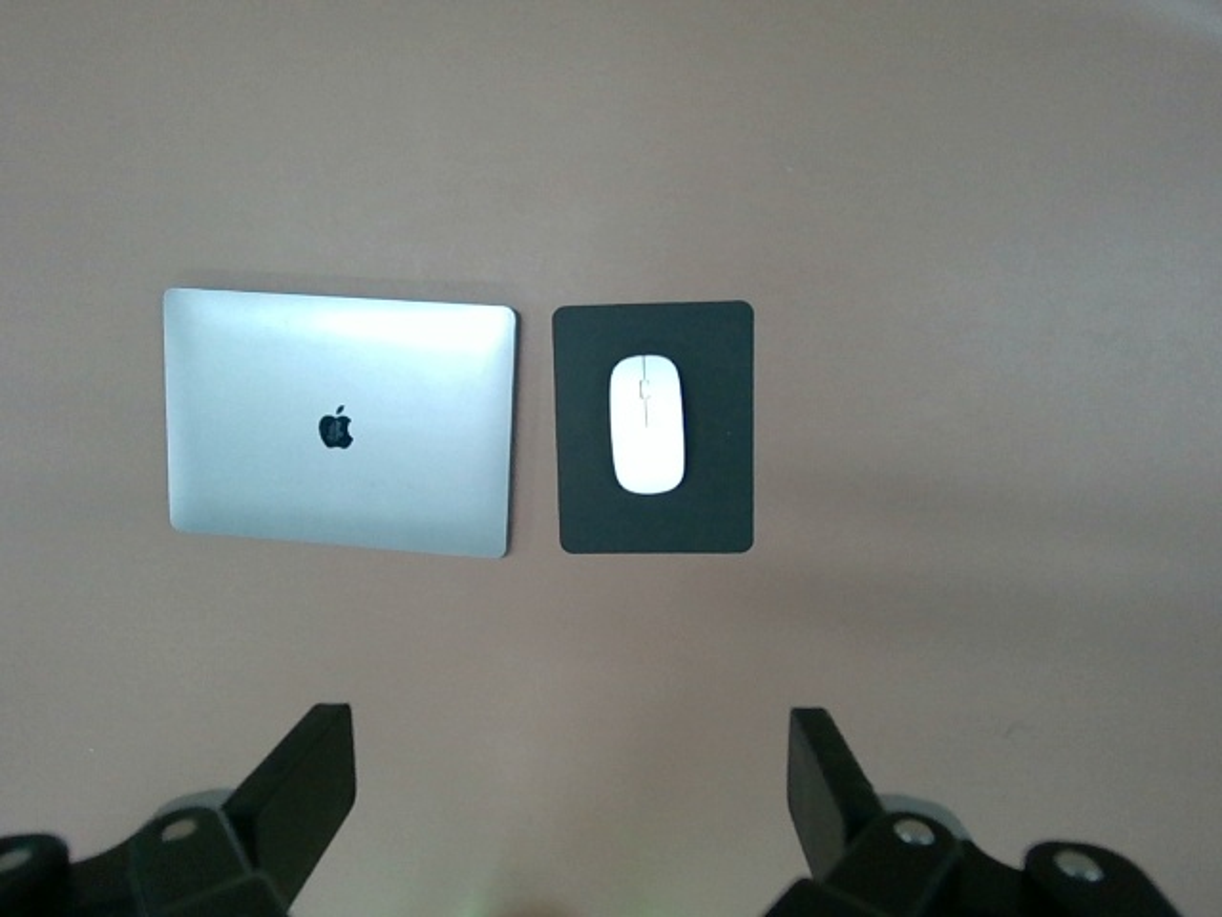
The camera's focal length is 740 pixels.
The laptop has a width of 210 mm.
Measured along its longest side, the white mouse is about 111 mm.
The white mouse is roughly 57 mm across.
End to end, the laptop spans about 306 mm.
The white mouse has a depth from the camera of 593 mm.
